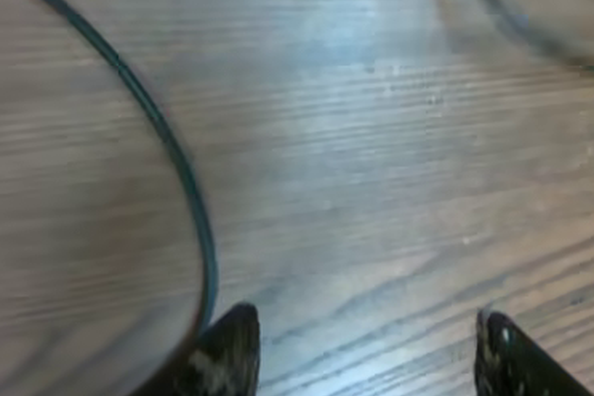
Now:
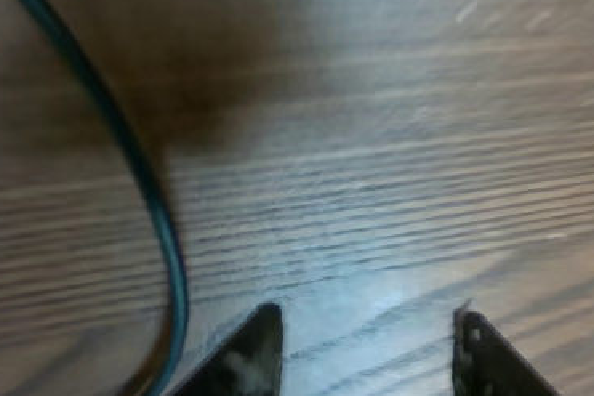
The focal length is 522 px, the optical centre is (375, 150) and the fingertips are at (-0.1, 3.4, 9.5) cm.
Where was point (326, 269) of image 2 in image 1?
[307, 265]
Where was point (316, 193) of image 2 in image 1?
[298, 211]
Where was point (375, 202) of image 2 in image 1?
[338, 216]
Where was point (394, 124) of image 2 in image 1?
[349, 161]
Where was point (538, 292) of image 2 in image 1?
[459, 284]
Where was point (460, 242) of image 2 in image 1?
[399, 245]
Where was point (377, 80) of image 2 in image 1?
[336, 133]
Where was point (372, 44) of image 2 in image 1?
[332, 112]
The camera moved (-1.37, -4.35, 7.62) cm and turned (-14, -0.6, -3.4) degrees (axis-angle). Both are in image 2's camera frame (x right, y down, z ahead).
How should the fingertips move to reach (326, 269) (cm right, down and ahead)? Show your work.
Match in image 1: (307, 265)
Lens distortion: small
Without the rotation = (307, 265) rotated by (14, 0.6, 3.4) degrees = (311, 132)
Disparity in y = 132 - 269 = -137 px
Pixels from centre = 132 - 150 = -18 px
Depth = (focal length · move down - pixels from centre · move ahead) / disparity = (522 · (-4.35) - (-18) · 7.62) / (-137) = (-2270.7 - (-137.16)) / (-137) = -2133.54 / (-137) = 15.6 cm
Right of the camera = (x - centre x) · depth / focal length = (326 - 375) · 15.6 / 522 = -1.5 cm
Down from the camera = (y - centre y) · depth / focal length = (269 - 150) · 15.6 / 522 = 3.6 cm
From the fingertips = (right, down, depth) - fingertips = (-1.5, 3.6, 15.6) - (-0.1, 3.4, 9.5) = (-1.4, 0.2, 6.1) cm
Between the fingers? no
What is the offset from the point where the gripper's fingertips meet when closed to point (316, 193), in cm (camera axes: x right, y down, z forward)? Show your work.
Match in image 1: (298, 211)
Lens distortion: small
Without the rotation = (298, 211) rotated by (14, 0.6, 3.4) degrees = (304, 78)
Disparity in y = 78 - 193 = -115 px
Pixels from centre = 78 - 150 = -72 px
Depth = (focal length · move down - pixels from centre · move ahead) / disparity = (522 · (-4.35) - (-72) · 7.62) / (-115) = (-2270.7 - (-548.64)) / (-115) = -1722.06 / (-115) = 15.0 cm
Right of the camera = (x - centre x) · depth / focal length = (316 - 375) · 15.0 / 522 = -1.7 cm
Down from the camera = (y - centre y) · depth / focal length = (193 - 150) · 15.0 / 522 = 1.2 cm
From the fingertips = (right, down, depth) - fingertips = (-1.7, 1.2, 15.0) - (-0.1, 3.4, 9.5) = (-1.6, -2.2, 5.5) cm
Between the fingers? no
